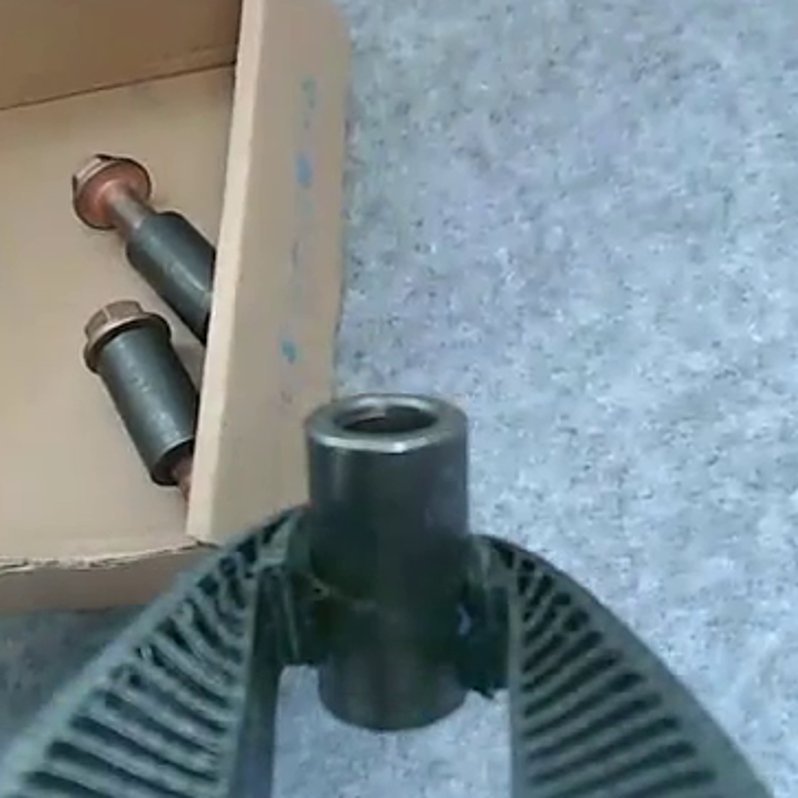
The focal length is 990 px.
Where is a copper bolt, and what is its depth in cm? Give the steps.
Position in the image: (111, 187)
Edges: (73, 194), (150, 194)
Size in the image = 150 - 73 = 77 px
True size ≈ 1.9 cm
Distance from the camera = focal length · true size / size in the image = 990 · 1.9 / 77 = 24.4 cm
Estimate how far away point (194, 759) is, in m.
0.08
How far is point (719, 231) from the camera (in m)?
0.22
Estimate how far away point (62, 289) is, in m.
0.26
